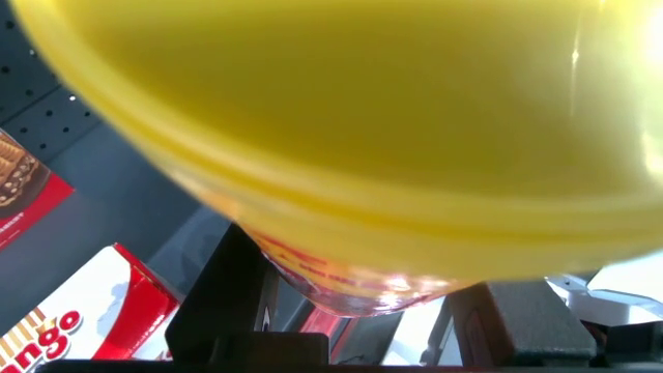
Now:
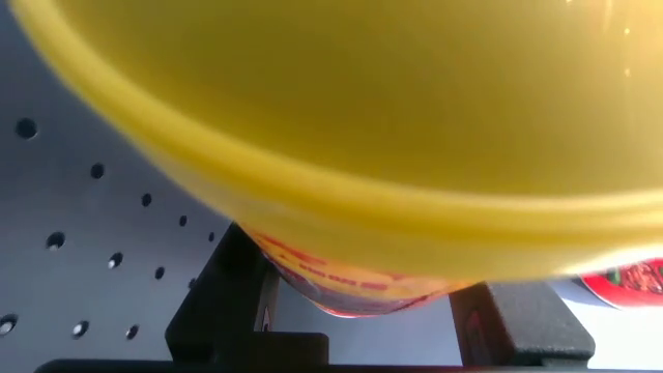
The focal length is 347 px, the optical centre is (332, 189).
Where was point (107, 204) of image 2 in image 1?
out of view
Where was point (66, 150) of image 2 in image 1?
out of view
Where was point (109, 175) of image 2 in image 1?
out of view
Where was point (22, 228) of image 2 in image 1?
out of view
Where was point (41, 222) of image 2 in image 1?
out of view
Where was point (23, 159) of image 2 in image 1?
out of view
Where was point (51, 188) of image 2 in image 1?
out of view
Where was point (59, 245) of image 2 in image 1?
out of view
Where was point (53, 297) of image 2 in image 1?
out of view
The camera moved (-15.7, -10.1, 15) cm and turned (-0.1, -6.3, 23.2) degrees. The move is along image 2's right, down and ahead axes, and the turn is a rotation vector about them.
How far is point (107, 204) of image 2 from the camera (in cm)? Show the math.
Same point in image 1: out of view, so can't triangulate
Depth ≈ 12.0 cm
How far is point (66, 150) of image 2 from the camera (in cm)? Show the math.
Same point in image 1: out of view, so can't triangulate
Depth ≈ 10.5 cm
